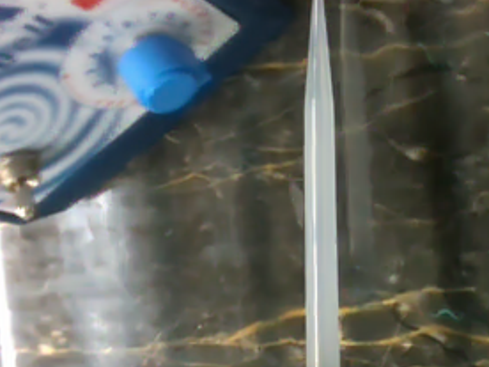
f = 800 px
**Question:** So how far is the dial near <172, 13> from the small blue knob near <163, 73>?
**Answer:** 2.0 cm

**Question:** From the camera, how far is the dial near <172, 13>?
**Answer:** 24.0 cm

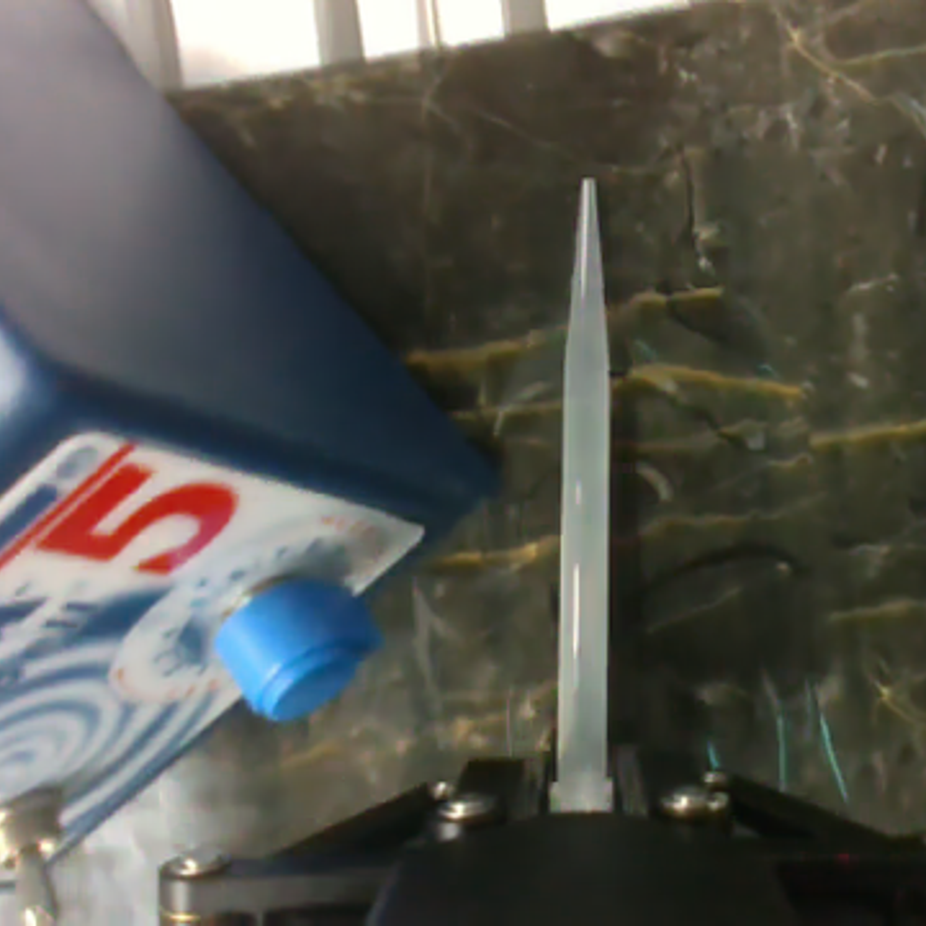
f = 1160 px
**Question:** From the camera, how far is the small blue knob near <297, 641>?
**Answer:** 18.6 cm

